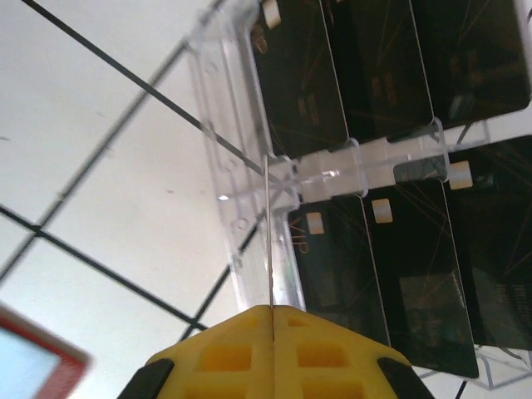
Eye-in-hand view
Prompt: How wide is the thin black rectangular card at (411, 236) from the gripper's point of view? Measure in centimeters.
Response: The thin black rectangular card at (411, 236): about 3.3 cm.

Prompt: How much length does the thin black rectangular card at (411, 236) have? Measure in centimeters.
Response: I'd guess 8.3 cm.

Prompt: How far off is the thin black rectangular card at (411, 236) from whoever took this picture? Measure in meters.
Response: Depth: 0.143 m.

